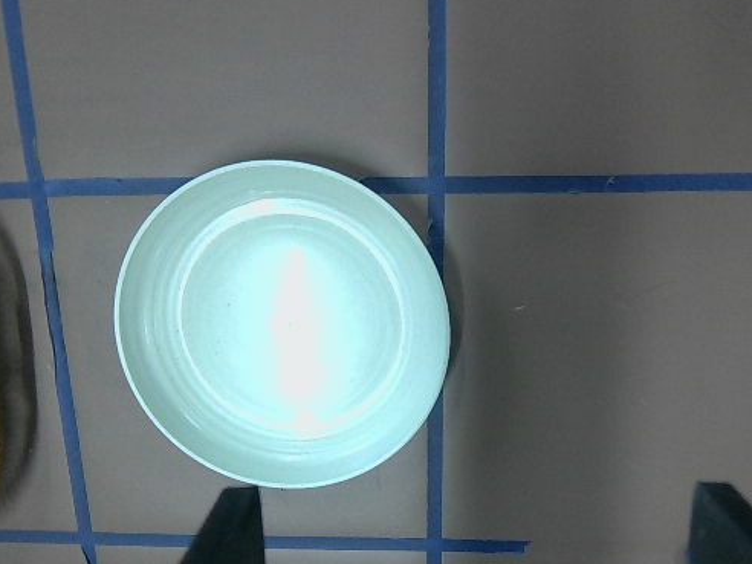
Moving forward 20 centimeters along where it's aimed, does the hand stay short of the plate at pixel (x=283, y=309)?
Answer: yes
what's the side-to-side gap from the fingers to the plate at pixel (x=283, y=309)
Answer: 10.2 centimeters to the left
